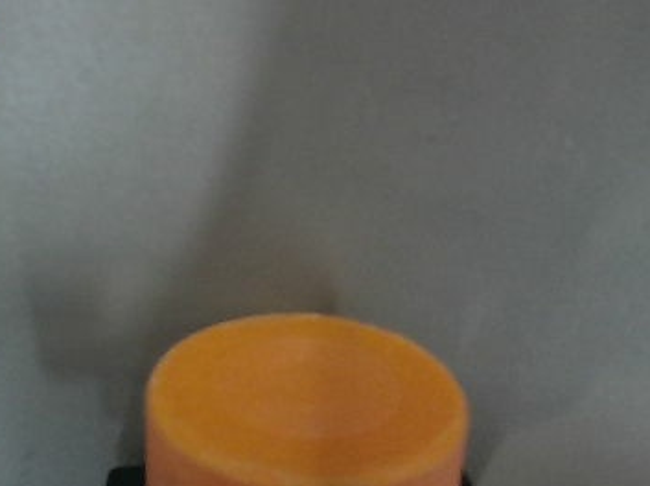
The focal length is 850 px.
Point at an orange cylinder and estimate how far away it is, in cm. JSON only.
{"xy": [308, 433], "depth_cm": 11.2}
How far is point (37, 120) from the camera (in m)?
0.13
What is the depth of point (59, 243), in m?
0.14
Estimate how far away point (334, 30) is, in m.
0.13
